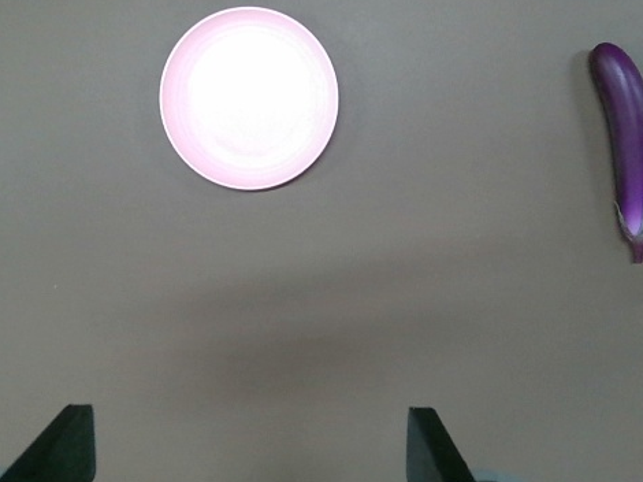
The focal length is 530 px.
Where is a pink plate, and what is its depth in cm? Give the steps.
Location: (249, 96)
Endpoints: (248, 7), (248, 189)
Size in the image = 189 − 7 = 182 px
Actual size ≈ 19.9 cm
Depth = focal length × actual size ÷ size in the image = 530 × 19.9 ÷ 182 = 58.0 cm
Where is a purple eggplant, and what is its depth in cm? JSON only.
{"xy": [617, 78], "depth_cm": 55.4}
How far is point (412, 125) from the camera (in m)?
0.604
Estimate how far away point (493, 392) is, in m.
0.642
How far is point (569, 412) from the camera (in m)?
0.642
